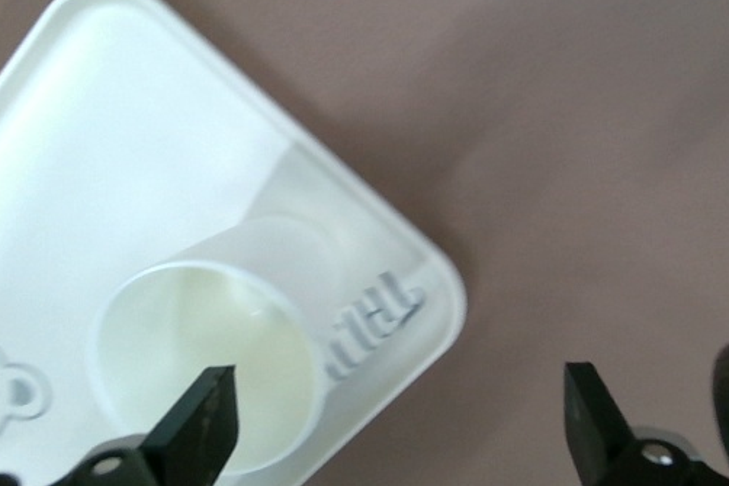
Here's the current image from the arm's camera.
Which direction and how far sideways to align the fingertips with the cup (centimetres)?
Left: 7.7cm
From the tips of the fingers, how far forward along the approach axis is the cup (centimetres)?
9.7cm
